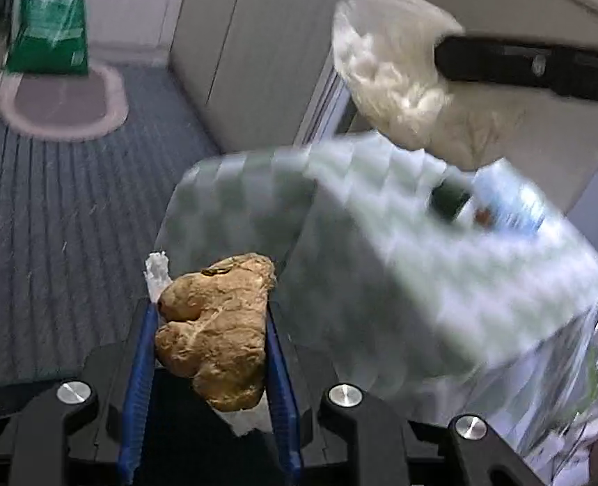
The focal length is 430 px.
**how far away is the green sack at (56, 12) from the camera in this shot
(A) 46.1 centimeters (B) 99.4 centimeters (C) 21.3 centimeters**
(B)

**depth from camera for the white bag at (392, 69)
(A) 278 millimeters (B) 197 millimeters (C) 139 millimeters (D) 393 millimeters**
(C)

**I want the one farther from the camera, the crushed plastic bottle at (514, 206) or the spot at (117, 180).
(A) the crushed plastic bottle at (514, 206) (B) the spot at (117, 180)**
(B)

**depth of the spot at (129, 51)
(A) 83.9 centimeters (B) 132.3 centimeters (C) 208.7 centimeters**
(B)

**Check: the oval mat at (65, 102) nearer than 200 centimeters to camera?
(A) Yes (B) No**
(A)

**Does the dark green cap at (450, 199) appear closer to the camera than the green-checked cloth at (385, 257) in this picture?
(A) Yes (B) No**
(B)

